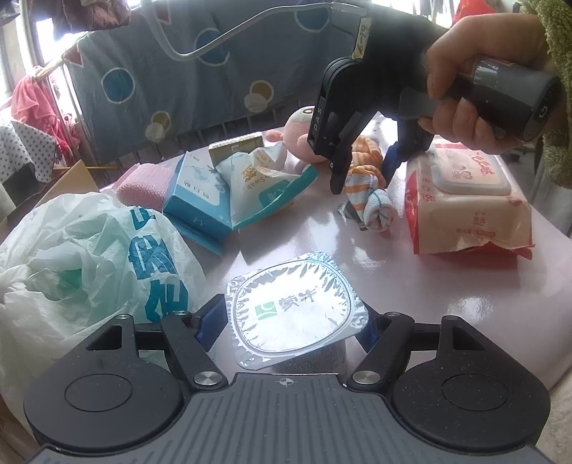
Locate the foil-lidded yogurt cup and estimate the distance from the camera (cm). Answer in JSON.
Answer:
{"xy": [293, 314], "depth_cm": 11.1}

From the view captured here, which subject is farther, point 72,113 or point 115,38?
point 72,113

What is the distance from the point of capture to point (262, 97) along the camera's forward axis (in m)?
1.255

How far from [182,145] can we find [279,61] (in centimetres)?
72.2

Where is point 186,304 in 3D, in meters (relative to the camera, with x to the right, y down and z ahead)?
(-0.051, 0.035, 0.129)

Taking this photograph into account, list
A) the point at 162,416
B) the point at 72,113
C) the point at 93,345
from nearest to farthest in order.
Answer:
the point at 162,416
the point at 93,345
the point at 72,113

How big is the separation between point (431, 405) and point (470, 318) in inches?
5.50

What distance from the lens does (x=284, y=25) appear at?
39.57 inches

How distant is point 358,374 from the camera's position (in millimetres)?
63

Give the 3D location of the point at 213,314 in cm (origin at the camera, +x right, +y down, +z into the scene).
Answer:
(-3.3, 3.5, 11.5)

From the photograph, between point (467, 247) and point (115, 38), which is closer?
point (467, 247)

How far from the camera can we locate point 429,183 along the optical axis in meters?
0.208

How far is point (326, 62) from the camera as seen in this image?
115.5 cm

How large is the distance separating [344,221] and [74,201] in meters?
0.255

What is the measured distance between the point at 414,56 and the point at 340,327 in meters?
0.212

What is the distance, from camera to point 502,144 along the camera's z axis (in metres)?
0.138

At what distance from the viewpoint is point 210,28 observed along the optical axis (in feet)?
3.185

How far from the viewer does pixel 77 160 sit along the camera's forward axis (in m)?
1.349
